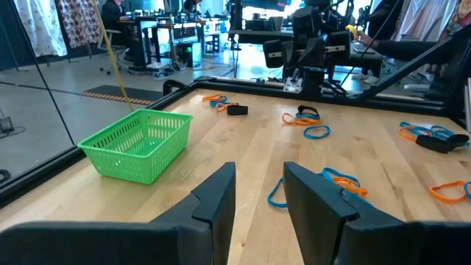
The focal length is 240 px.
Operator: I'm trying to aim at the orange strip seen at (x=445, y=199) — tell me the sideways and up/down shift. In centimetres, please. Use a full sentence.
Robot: The in-plane displacement between the gripper axis and the orange strip seen at (x=445, y=199) amounts to 28.3cm right and 14.3cm down.
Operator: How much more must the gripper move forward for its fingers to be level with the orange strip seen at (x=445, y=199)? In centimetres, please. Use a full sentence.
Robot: The approach depth from the fingertips to the orange strip seen at (x=445, y=199) is about 18.6cm.
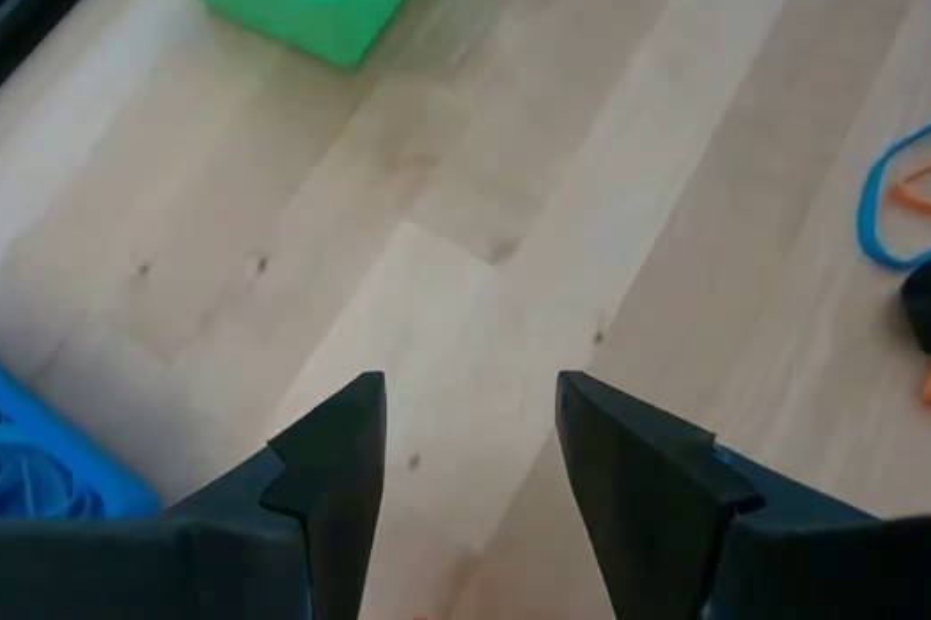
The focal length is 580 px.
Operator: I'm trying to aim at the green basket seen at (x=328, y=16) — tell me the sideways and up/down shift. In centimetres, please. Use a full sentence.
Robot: The in-plane displacement between the gripper axis and the green basket seen at (x=328, y=16) amounts to 4.5cm left and 8.5cm up.
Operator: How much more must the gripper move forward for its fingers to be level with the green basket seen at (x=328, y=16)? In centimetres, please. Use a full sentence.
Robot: The approach depth from the fingertips to the green basket seen at (x=328, y=16) is about 14.6cm.
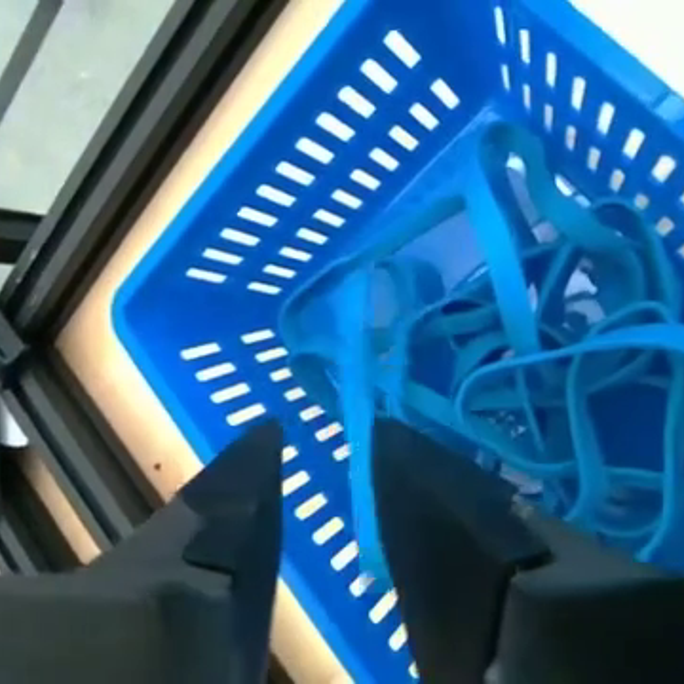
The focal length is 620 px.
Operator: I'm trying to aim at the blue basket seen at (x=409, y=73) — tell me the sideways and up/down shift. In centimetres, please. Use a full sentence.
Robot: The in-plane displacement between the gripper axis and the blue basket seen at (x=409, y=73) amounts to 2.0cm right and 6.6cm up.
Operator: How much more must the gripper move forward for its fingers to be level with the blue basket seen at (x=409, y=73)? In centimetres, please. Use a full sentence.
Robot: The approach depth from the fingertips to the blue basket seen at (x=409, y=73) is about 5.2cm.
